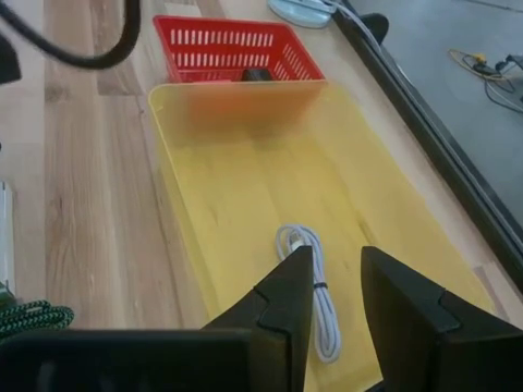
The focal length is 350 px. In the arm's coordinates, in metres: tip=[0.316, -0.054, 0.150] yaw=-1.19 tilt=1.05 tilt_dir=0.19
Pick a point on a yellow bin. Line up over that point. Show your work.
Yellow bin: pixel (277, 159)
Where the gripper would land: (237, 372)
Offset right in the image ≈ 0.015 m
Offset up in the image ≈ 0.202 m
Image right, in the arm's axes = (cos(yaw), sin(yaw)) = (cos(-1.19), sin(-1.19)) = (0.372, -0.928)
Image up, in the arm's axes = (-sin(yaw), cos(yaw)) = (0.928, 0.372)
Move = offset right × image right + offset up × image up = 0.015 × (0.372, -0.928) + 0.202 × (0.928, 0.372) = (0.193, 0.061) m
Target = tip + move = (0.316, -0.054) + (0.193, 0.061) = (0.509, 0.007) m
Distance to move = √(0.193² + 0.061²) = 0.202 m
Lined up to begin with (within 0.02 m)? 0.202 ≥ 0.02, so no
